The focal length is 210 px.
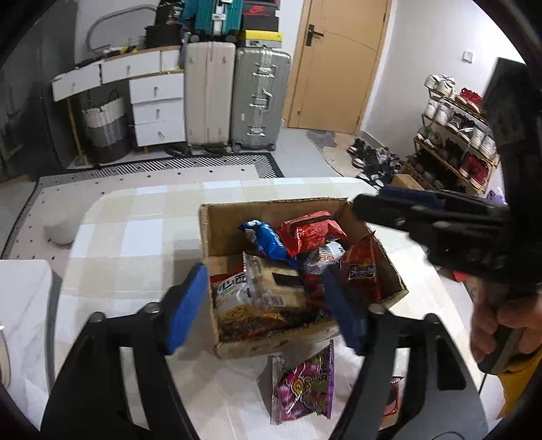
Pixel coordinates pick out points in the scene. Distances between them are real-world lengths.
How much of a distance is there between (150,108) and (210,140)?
0.51 meters

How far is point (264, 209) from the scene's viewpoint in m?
0.26

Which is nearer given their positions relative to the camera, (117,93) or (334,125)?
(117,93)

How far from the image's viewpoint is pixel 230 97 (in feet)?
4.00

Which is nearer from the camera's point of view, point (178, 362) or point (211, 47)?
point (178, 362)

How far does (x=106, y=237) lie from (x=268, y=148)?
1.40 m

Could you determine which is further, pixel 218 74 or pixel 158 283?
pixel 218 74

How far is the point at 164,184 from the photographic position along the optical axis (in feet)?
3.75

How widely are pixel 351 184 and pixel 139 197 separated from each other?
0.51 metres

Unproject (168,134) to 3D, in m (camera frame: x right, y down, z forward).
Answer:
(-0.697, -0.569, 1.316)

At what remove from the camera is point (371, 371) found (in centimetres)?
4.7

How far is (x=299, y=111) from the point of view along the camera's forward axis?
2025mm

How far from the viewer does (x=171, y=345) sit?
0.06 m

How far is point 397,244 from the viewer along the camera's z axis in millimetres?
376

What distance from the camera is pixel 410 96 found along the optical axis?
5.136 feet

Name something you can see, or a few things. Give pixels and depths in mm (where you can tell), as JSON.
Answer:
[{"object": "table", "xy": [135, 230], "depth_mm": 316}, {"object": "purple packet", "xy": [305, 382], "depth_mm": 179}, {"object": "box", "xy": [216, 233]}]

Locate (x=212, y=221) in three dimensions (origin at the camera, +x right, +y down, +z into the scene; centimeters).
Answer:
(-6.5, 0.9, 25.3)

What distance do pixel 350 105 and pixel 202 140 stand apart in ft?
5.90
